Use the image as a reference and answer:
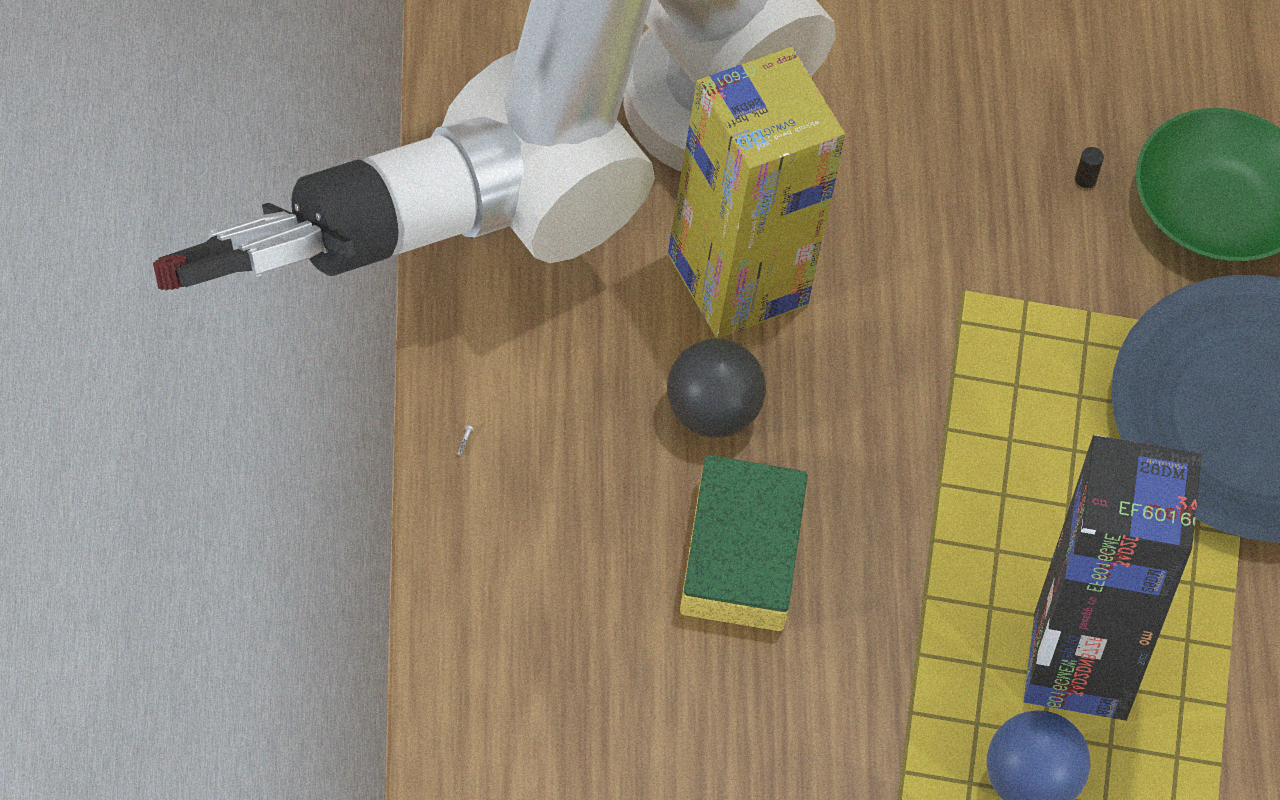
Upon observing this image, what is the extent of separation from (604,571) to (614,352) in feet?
0.565

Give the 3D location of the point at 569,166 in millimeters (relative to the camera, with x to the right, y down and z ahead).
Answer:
(-46, -153, 3026)

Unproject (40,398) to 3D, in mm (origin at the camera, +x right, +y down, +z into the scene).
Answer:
(-518, -1, 3986)

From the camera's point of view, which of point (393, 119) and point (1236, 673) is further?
point (393, 119)

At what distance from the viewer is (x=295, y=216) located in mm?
3019

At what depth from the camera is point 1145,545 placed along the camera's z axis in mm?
2839

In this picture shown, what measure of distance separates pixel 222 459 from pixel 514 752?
1047 millimetres

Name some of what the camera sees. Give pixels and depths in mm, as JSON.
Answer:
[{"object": "bowl", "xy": [1214, 183], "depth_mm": 3259}]

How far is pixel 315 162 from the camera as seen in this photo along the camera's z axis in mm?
4141

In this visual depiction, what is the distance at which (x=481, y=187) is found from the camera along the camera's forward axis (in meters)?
3.027

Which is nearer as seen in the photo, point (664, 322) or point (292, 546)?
point (664, 322)

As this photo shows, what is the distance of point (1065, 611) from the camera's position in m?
2.921

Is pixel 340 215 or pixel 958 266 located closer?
pixel 340 215

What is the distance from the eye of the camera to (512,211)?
3049 millimetres

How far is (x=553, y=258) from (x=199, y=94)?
115.0 centimetres

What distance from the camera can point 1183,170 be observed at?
10.699 feet

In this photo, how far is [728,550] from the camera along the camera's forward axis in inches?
119.39

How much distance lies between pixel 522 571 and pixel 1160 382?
1.527 feet
